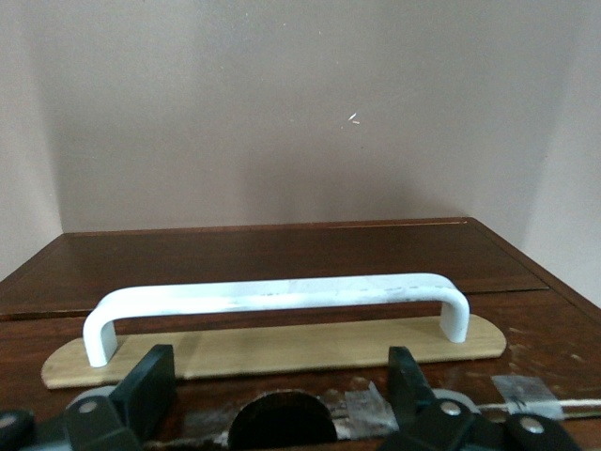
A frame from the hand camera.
**Question:** Find the left/right offset of the white handle relative to the tips of the gripper. Answer in centimeters. Use signs: + is right.
**Answer:** +3.0

**Question:** What is the depth value of the white handle? Answer in centimeters.
**Answer:** 15.1

**Question:** wrist view, fingers at the white handle, up or down?
**Answer:** up

